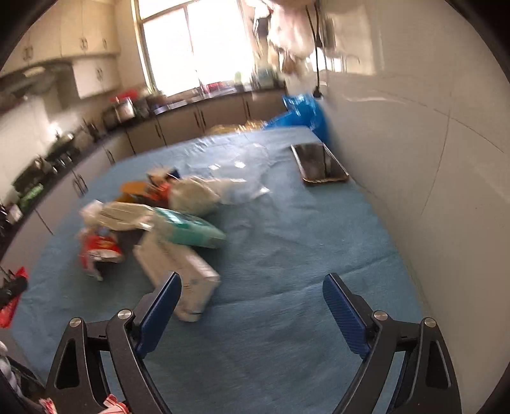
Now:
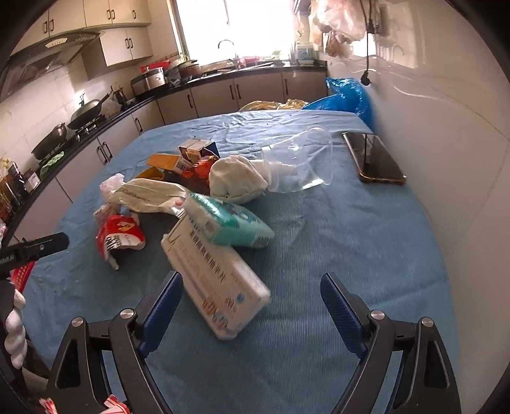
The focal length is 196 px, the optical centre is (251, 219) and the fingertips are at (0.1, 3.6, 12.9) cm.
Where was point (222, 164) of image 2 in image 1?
[180, 184]
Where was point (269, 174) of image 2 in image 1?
[222, 189]
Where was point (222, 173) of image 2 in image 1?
[180, 192]
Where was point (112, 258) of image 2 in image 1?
[97, 270]
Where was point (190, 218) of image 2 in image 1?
[157, 231]
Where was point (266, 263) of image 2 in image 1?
[219, 259]
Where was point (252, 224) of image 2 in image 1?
[205, 229]
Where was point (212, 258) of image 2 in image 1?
[174, 258]
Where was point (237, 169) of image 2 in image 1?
[192, 188]
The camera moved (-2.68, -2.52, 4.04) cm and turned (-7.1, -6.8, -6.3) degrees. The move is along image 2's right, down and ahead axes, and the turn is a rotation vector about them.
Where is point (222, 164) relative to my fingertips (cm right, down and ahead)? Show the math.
Match in image 1: (180, 184)
Lens distortion: too large to triangulate
Estimated depth ≈ 20.1 cm
Right of the camera ≈ -3.1 cm
Down from the camera ≈ -5.9 cm
Offset = (right, down, depth) − fingertips = (-3.1, -5.9, 20.1) − (0.1, 3.6, 12.9) = (-3.2, -9.5, 7.2) cm
Would the fingertips close on that exact spot? no
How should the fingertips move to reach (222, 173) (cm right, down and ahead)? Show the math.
Match in image 1: (180, 192)
Lens distortion: too large to triangulate
Estimated depth ≈ 19.6 cm
Right of the camera ≈ -3.0 cm
Down from the camera ≈ -4.8 cm
Offset = (right, down, depth) − fingertips = (-3.0, -4.8, 19.6) − (0.1, 3.6, 12.9) = (-3.1, -8.4, 6.7) cm
Would the fingertips close on that exact spot? no
